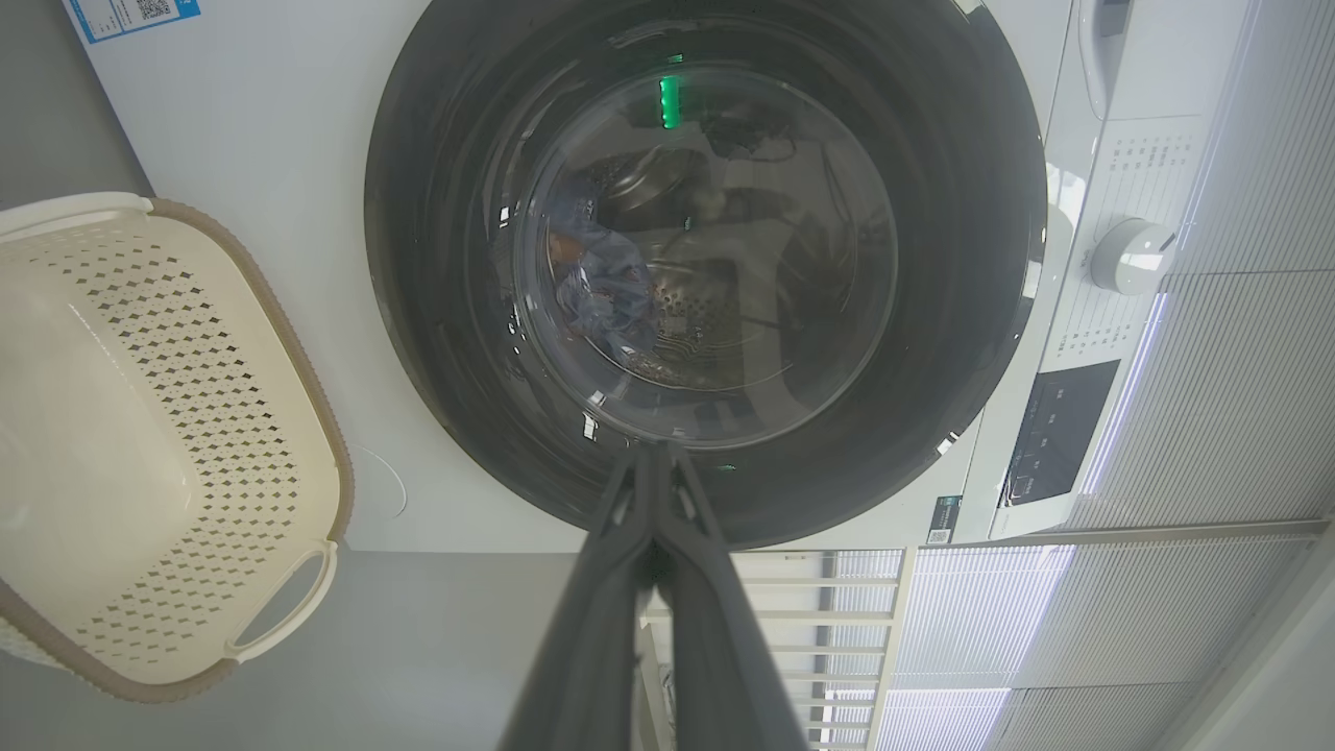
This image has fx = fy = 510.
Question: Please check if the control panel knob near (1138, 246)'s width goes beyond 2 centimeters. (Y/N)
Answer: Y

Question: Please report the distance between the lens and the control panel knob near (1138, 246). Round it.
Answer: 36 centimeters

